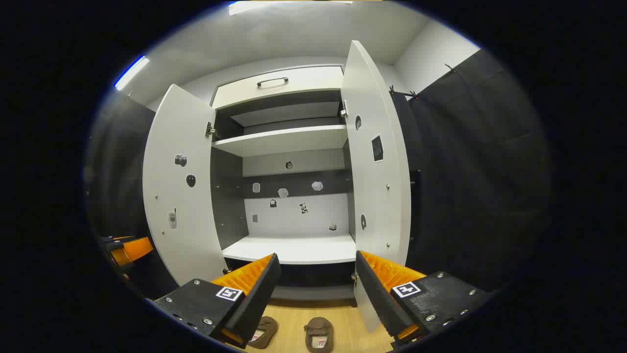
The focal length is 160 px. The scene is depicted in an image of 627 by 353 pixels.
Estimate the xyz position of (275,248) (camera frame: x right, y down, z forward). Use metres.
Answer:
(-0.144, 0.285, 0.519)

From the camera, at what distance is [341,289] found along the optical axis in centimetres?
46.8

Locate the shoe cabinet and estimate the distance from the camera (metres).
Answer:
(287,139), 0.520 metres

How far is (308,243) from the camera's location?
0.565 metres

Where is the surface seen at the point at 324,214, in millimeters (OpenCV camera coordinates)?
(42, 172, 674)

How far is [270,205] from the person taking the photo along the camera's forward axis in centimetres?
68.1

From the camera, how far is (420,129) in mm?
1035

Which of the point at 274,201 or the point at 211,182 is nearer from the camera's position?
the point at 211,182

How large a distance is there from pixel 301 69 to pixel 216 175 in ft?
1.759

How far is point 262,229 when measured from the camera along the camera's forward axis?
672 millimetres

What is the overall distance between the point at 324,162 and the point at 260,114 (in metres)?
0.385

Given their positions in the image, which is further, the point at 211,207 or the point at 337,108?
the point at 337,108

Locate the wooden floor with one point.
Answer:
(294, 318)

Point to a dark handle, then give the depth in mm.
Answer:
(285, 80), 431 mm

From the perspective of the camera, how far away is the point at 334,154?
693mm

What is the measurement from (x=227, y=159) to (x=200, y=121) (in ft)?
0.747

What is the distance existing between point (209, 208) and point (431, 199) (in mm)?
1284

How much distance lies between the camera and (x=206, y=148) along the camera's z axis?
1.295 feet

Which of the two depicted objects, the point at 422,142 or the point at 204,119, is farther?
the point at 422,142

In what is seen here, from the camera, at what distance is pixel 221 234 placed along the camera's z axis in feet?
1.486
